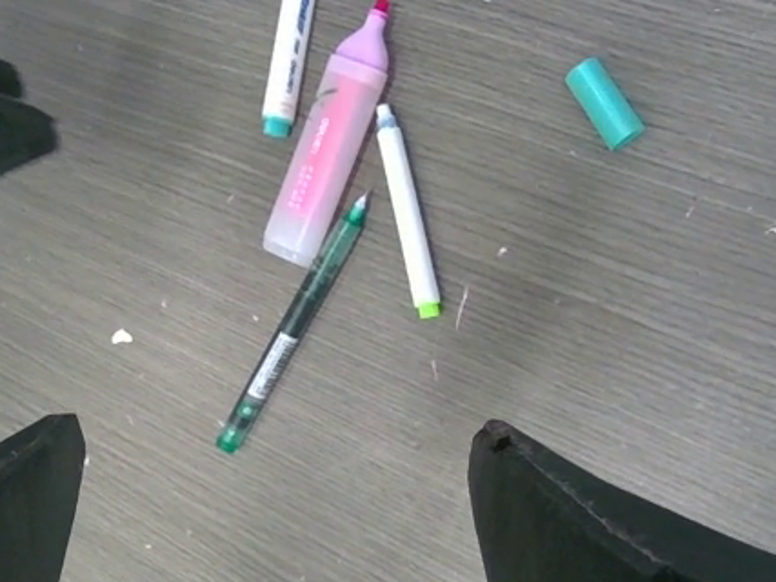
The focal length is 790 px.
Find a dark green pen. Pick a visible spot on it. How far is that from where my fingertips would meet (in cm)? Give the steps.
Where the fingertips would meet: at (269, 436), depth ≈ 14.9 cm
Dark green pen: at (335, 253), depth ≈ 30.7 cm
Forward = object depth − fingertip depth = 30.7 − 14.9 = 15.8 cm
Right of the fingertips ≈ 2.3 cm
Down from the fingertips ≈ -5.2 cm
Distance = √(forward² + right² + down²) = √(15.8² + 2.3² + (-5.2)²) = 16.8 cm
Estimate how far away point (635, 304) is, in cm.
27.1
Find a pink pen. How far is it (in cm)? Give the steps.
Location: (349, 90)
Opposite edges: (285, 257), (386, 0)
Size in pixels = √((386 − 285)² + (257 − 0)²) = 276 px
Actual size ≈ 10.2 cm
Depth = focal length × actual size ÷ size in pixels = 790 × 10.2 ÷ 276 = 29.2 cm
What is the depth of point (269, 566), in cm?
33.7
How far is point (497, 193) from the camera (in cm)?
28.6
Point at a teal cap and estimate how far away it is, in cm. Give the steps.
Location: (591, 84)
Opposite edges: (577, 65), (630, 141)
Size in pixels = √((630 − 577)² + (141 − 65)²) = 93 px
Actual size ≈ 3.1 cm
Depth = focal length × actual size ÷ size in pixels = 790 × 3.1 ÷ 93 = 26.3 cm
